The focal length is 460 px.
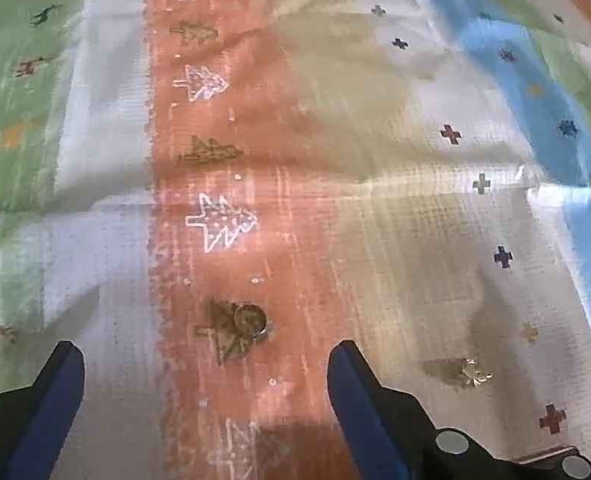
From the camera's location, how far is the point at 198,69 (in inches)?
13.27

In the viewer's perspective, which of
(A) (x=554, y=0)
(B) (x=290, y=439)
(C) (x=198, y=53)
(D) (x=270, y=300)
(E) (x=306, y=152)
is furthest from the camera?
(A) (x=554, y=0)

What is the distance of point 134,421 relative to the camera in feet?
0.67

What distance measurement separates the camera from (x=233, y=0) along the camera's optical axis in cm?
39.2

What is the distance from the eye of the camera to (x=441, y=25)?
1.417ft

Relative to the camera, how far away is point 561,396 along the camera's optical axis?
24.9 cm

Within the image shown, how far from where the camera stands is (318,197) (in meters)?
0.29

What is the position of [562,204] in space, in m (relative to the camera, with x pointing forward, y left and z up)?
(0.328, -0.218, 0.027)

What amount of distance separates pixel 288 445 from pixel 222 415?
0.04 metres

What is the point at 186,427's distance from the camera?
20.8cm

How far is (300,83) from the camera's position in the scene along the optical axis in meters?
0.35

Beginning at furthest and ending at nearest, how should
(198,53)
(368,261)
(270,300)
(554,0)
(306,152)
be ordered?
(554,0), (198,53), (306,152), (368,261), (270,300)

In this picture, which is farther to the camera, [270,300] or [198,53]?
[198,53]

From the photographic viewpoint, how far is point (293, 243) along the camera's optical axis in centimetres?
27.8

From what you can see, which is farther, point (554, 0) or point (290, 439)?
point (554, 0)

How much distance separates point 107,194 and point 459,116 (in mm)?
279

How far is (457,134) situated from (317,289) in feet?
0.60

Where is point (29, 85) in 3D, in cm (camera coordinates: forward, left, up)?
(30.2, 20.3, 12.3)

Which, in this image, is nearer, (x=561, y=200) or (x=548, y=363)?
(x=548, y=363)

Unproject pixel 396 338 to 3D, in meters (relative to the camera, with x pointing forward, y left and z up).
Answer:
(0.260, -0.060, -0.056)

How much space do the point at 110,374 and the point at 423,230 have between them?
209 millimetres

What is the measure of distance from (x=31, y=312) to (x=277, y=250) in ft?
0.48

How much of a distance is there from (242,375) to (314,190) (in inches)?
4.86
